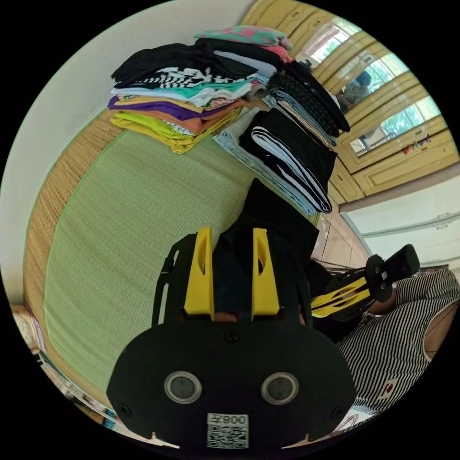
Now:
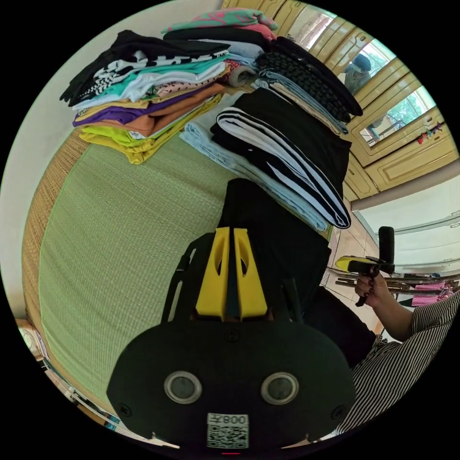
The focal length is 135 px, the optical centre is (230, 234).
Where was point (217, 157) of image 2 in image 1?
[241, 158]
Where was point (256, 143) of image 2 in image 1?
[273, 152]
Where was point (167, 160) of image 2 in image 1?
[203, 154]
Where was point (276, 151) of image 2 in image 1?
[284, 158]
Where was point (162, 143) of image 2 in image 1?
[198, 141]
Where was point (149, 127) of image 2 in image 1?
[199, 127]
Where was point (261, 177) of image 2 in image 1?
[271, 174]
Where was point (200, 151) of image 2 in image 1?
[227, 151]
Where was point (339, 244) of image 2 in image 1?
[327, 241]
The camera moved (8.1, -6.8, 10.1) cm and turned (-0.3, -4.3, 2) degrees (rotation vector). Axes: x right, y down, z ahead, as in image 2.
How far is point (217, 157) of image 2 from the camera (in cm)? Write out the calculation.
Match in image 1: (241, 158)
Lens distortion: too large to triangulate
Depth ≈ 26.1 cm
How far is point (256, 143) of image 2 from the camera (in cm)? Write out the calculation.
Match in image 1: (273, 152)
Lens distortion: too large to triangulate
Depth ≈ 18.1 cm
